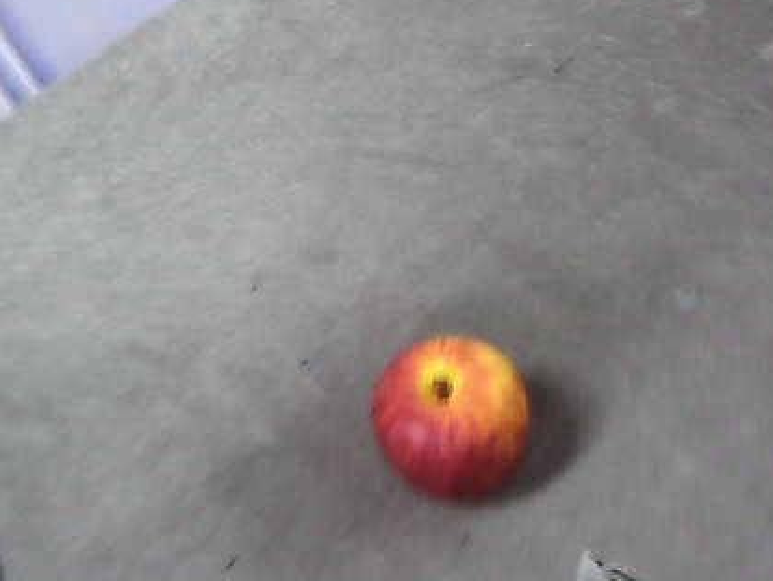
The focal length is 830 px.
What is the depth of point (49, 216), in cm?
61.8
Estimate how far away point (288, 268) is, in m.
0.52
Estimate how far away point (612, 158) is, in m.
0.48
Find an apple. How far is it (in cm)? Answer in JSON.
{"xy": [447, 416], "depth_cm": 36.4}
